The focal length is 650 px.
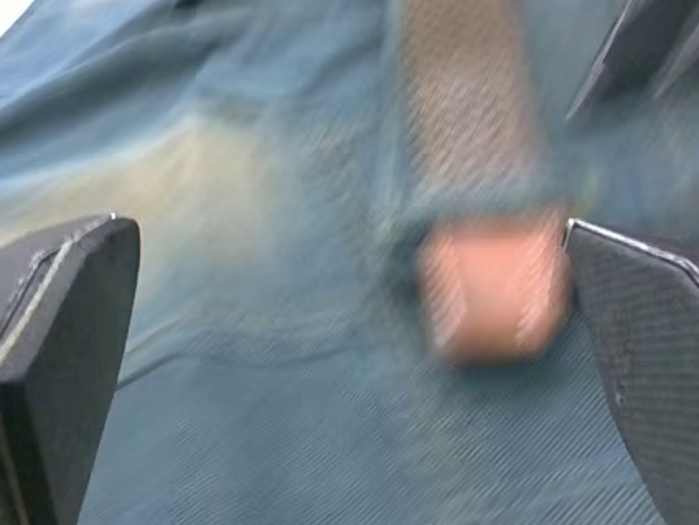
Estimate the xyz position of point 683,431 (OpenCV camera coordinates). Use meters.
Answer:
(0.040, 0.020, 0.081)

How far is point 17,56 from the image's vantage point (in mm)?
326

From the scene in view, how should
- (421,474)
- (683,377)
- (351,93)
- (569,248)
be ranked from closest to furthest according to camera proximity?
(683,377), (569,248), (421,474), (351,93)

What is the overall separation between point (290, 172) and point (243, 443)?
3.68 inches

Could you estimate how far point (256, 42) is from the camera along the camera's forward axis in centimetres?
27.0

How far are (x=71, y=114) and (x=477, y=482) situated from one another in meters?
0.229

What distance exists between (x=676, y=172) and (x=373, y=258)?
8.5 cm

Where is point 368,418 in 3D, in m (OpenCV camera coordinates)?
(0.005, 0.041, 0.174)

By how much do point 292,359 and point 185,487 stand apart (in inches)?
1.83

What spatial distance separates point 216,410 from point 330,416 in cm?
3.5

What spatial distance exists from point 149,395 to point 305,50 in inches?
5.83

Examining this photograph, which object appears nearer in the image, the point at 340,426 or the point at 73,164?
the point at 340,426

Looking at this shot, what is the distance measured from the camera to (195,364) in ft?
0.642

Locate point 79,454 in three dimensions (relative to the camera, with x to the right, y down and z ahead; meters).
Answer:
(-0.031, 0.022, 0.074)

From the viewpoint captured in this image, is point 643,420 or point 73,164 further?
point 73,164

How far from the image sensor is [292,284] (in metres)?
0.204

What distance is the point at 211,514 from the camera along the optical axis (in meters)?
0.173

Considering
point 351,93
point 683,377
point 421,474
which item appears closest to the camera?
point 683,377

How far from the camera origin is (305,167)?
227mm

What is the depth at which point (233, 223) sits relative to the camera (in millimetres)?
220

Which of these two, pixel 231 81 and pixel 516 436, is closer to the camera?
pixel 516 436

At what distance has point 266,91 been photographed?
251 millimetres

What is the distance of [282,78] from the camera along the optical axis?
0.831 ft
